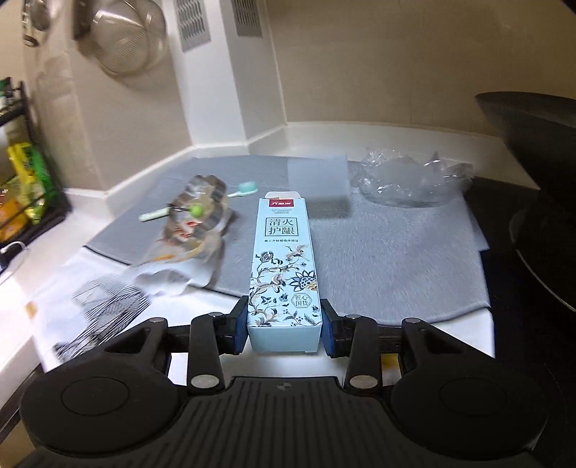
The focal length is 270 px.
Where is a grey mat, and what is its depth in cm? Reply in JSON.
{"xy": [396, 252], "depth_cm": 22.7}
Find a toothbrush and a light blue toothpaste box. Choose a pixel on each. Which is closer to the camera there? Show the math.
Toothbrush: pixel (244, 189), depth ≈ 37.8 cm
Light blue toothpaste box: pixel (284, 266), depth ≈ 15.2 cm
Comparison: 15.2 < 37.8
Answer: light blue toothpaste box
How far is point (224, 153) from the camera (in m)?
0.492
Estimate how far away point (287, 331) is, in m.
0.124
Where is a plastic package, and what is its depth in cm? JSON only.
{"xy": [194, 215], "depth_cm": 27.1}
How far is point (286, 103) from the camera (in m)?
0.530
